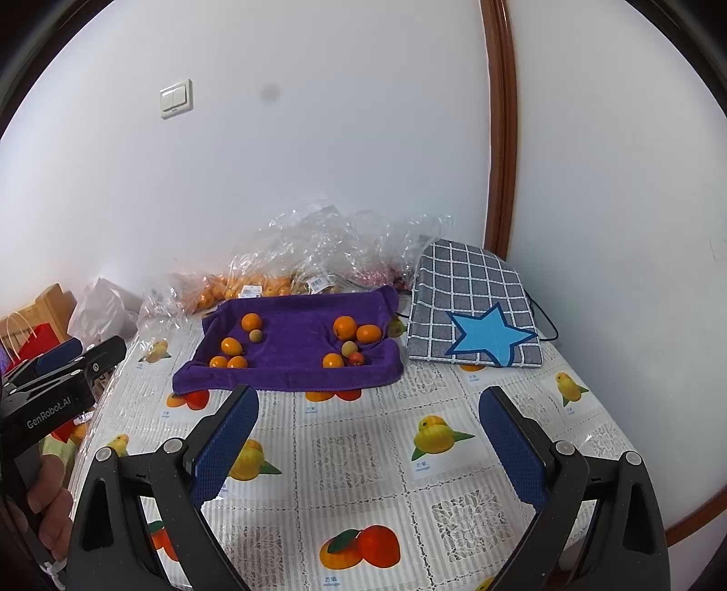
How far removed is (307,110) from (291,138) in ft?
0.26

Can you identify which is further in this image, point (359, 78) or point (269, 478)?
point (359, 78)

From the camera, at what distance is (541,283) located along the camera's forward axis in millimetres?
591

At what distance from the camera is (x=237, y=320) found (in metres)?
0.54

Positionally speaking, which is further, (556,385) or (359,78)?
(359,78)

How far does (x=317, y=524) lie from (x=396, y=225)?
1.671 ft

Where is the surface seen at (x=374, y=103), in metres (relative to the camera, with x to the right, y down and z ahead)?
(0.012, -0.479, 0.523)

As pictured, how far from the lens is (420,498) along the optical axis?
257mm

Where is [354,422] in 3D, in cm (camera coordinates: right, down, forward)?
(-1.9, 15.2, 35.4)

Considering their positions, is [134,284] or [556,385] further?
[134,284]

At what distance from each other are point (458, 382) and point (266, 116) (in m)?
0.67

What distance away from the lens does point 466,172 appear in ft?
2.13

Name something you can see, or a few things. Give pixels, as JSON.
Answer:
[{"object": "towel", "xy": [296, 364]}]

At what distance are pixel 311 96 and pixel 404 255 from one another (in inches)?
16.91

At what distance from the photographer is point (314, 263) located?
0.62 m

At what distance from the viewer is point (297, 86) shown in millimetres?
470

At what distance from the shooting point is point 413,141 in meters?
0.59

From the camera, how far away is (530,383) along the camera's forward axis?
15.07 inches
